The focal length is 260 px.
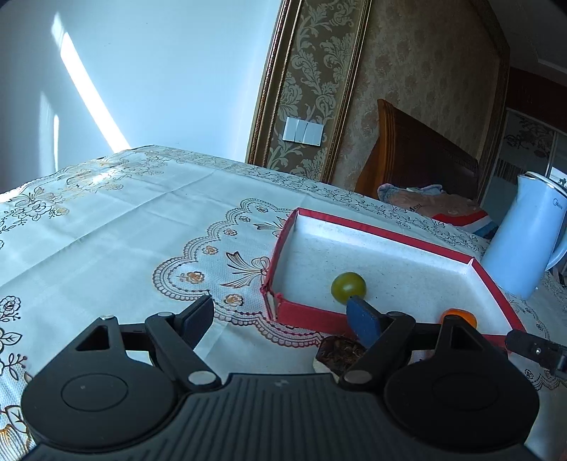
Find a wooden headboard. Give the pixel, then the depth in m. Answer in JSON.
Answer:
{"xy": [415, 155], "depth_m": 1.319}

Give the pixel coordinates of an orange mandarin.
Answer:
(461, 315)

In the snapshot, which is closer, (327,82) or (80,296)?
(80,296)

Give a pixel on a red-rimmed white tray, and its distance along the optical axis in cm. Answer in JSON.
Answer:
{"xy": [305, 313], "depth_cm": 20.2}

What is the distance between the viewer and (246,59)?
750 millimetres

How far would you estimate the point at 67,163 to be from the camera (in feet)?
2.14

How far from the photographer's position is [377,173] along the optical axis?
1.21 meters

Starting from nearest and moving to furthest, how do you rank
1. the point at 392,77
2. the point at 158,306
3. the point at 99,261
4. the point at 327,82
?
1. the point at 158,306
2. the point at 99,261
3. the point at 327,82
4. the point at 392,77

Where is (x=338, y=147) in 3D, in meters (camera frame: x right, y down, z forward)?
(0.249, -0.385, 1.089)

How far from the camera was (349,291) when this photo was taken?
243 mm

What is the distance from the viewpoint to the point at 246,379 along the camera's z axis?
0.193 ft

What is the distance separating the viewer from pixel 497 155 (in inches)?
98.73

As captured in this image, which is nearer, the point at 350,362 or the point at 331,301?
the point at 350,362

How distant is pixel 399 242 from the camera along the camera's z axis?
370 millimetres

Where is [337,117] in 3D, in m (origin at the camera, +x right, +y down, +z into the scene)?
(0.239, -0.496, 1.017)

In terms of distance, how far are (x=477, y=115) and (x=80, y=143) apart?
287.9 centimetres

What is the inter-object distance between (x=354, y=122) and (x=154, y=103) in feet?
2.85

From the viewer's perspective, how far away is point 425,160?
1.40 metres

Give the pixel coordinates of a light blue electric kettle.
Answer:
(524, 240)

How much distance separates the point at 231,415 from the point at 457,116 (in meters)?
2.32

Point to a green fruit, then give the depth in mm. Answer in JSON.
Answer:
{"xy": [348, 287], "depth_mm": 244}

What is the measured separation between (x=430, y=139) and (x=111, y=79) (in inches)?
65.94
